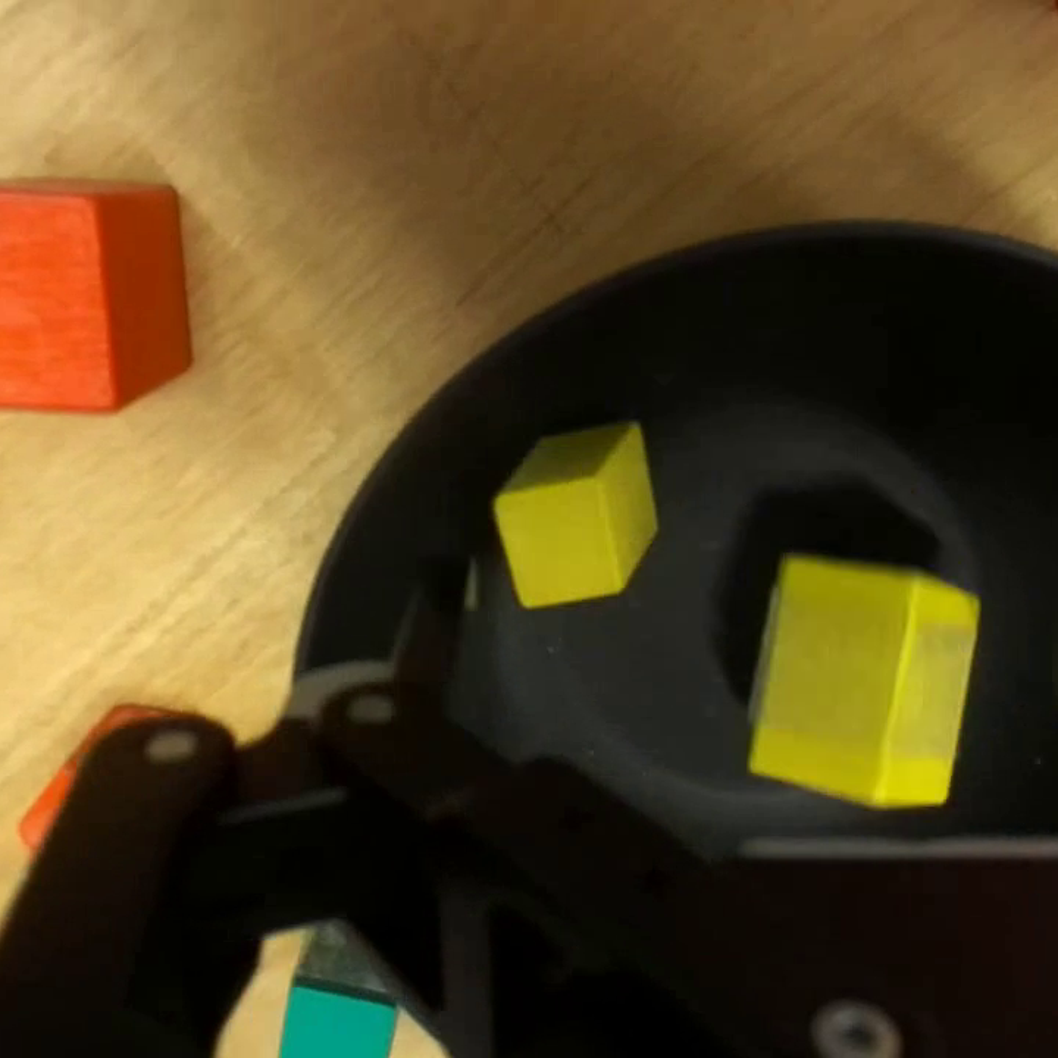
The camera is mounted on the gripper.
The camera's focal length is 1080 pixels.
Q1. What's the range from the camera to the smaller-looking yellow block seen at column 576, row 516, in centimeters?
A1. Roughly 18.8 centimeters

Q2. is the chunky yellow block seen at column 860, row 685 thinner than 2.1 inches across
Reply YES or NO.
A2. YES

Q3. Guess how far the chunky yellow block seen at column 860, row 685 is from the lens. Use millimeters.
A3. Roughly 195 millimeters

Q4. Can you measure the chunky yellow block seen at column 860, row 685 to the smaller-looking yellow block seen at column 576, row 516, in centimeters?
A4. Roughly 6.0 centimeters

